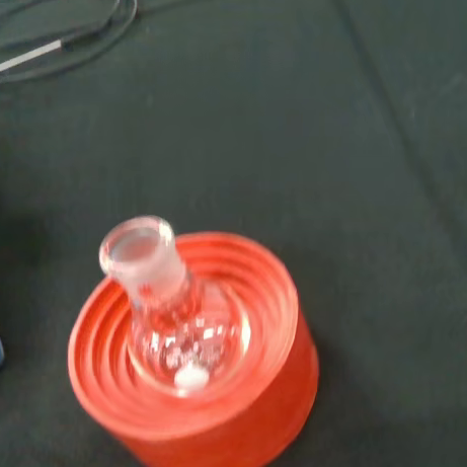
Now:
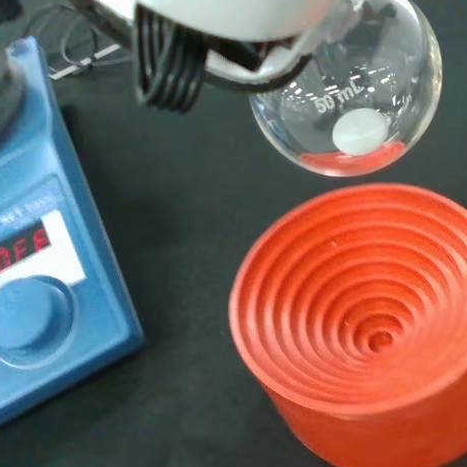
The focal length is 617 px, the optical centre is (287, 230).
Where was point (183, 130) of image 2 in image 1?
[65, 154]
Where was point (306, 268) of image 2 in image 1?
hidden
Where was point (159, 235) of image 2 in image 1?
[31, 257]
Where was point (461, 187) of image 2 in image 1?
[301, 227]
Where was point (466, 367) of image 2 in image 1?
[254, 394]
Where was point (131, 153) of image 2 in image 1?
[13, 174]
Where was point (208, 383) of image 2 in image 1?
[60, 400]
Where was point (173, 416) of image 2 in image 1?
[26, 430]
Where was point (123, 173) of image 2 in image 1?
[3, 194]
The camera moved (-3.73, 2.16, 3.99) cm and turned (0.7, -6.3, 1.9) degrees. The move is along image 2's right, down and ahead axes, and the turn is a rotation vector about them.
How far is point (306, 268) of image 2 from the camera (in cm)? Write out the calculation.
Same point in image 1: hidden, so can't triangulate
Estimated depth ≈ 23.6 cm
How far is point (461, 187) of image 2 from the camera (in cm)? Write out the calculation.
Same point in image 1: (301, 227)
Lens distortion: small
With the camera's turn undone = (301, 227) rotated by (-0.7, 6.3, -1.9) degrees = (369, 233)
Disparity in x = 369 − 461 = -92 px
Pixels from centre = 369 − 287 = 82 px
Depth = (focal length × move right − pixels from centre × move ahead) / disparity = (617 × (-3.73) − 82 × 3.99) / (-92) = (-2301.41 − 327.18) / (-92) = -2628.59 / (-92) = 28.6 cm
